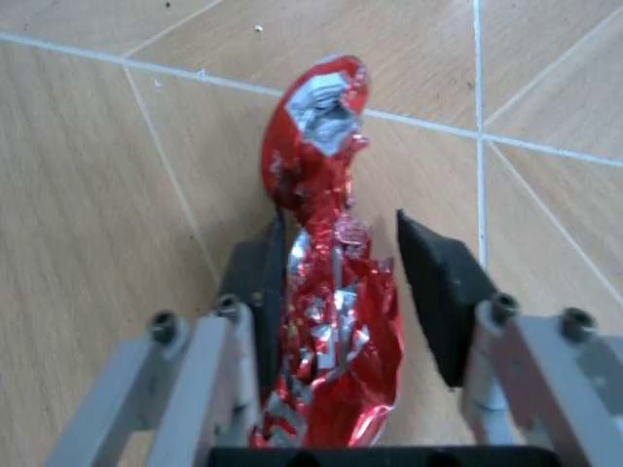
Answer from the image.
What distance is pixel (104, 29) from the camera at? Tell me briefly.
205 mm, roughly.

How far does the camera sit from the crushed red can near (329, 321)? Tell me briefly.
Estimated at 119 mm.

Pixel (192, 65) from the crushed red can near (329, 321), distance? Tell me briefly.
Around 153 mm.

